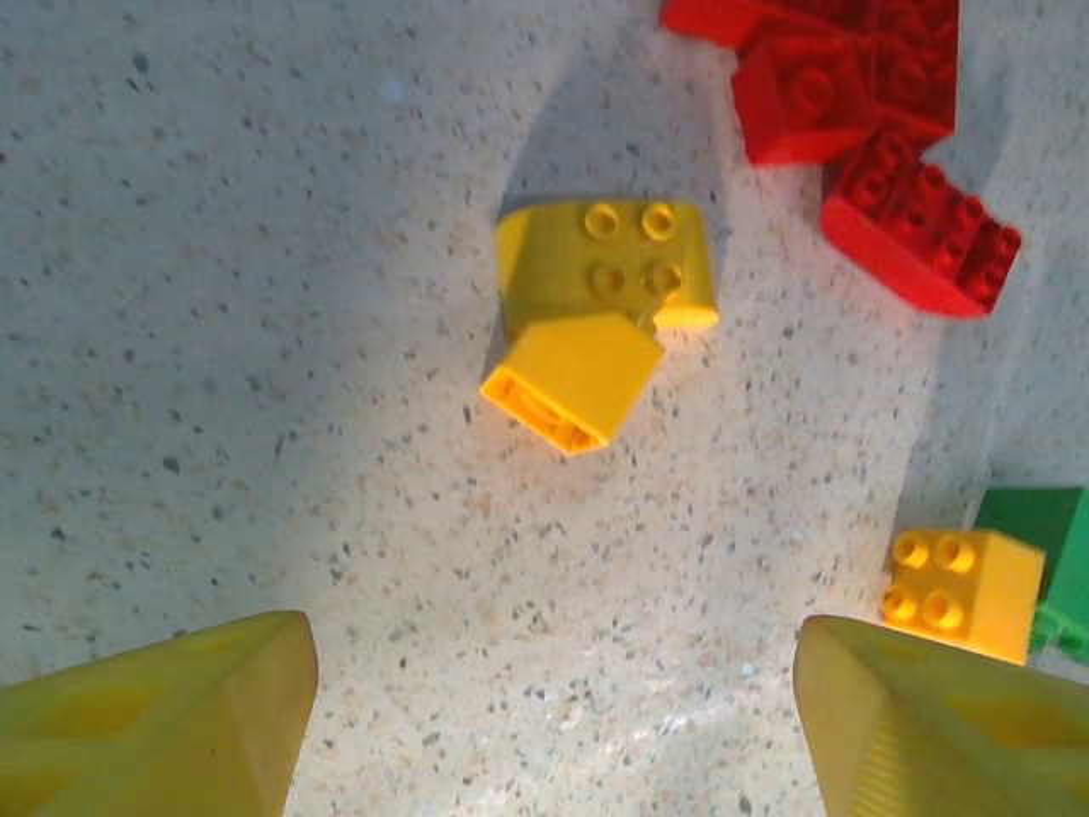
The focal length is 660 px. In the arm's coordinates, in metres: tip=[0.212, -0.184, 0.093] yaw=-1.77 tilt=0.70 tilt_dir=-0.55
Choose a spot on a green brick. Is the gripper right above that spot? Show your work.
Green brick: at (1045, 518)
Going straight down, the gripper lands at: (466, 593)
Error right in the picture: about 0.165 m
Error up in the picture: about 0.020 m
Picture right, in the arm's axes = (cos(yaw), sin(yaw)) = (cos(-1.77), sin(-1.77)) = (-0.198, -0.980)
Picture up, in the arm's axes = (-sin(yaw), cos(yaw)) = (0.980, -0.198)
Move = error right * picture right + error up * picture up = 0.165 * (-0.198, -0.980) + 0.020 * (0.980, -0.198) = (-0.013, -0.166) m
Goal = tip + move = (0.212, -0.184) + (-0.013, -0.166) = (0.199, -0.350) m
Length of the move = sqrt((-0.013)^2 + (-0.166)^2) = 0.167 m
Lined up (within 0.02 m)? 0.167 >= 0.02, so no
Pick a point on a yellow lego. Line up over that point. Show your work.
Yellow lego: at (965, 586)
Going straight down, the gripper lands at: (466, 593)
Error right in the picture: about 0.130 m
Error up in the picture: about 0.002 m
Picture right, in the arm's axes = (cos(yaw), sin(yaw)) = (cos(-1.77), sin(-1.77)) = (-0.198, -0.980)
Picture up, in the arm's axes = (-sin(yaw), cos(yaw)) = (0.980, -0.198)
Move = error right * picture right + error up * picture up = 0.130 * (-0.198, -0.980) + 0.002 * (0.980, -0.198) = (-0.024, -0.128) m
Goal = tip + move = (0.212, -0.184) + (-0.024, -0.128) = (0.188, -0.312) m
Length of the move = sqrt((-0.024)^2 + (-0.128)^2) = 0.130 m
Lined up before moving (within 0.02 m)? 0.130 >= 0.02, so no
